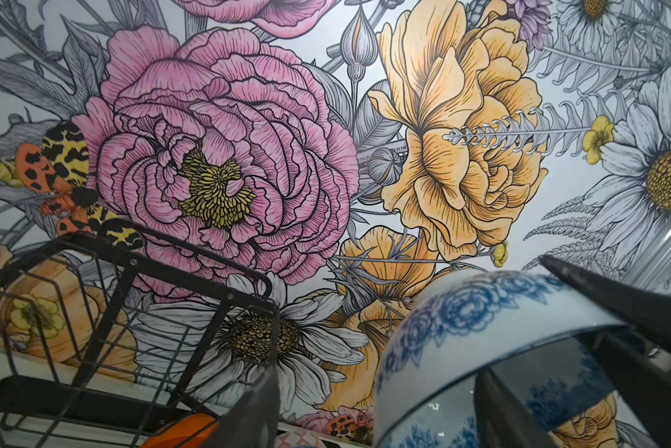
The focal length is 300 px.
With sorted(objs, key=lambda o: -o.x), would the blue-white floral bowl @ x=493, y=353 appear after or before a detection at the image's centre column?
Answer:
Before
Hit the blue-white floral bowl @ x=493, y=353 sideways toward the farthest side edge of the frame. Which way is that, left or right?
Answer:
Left
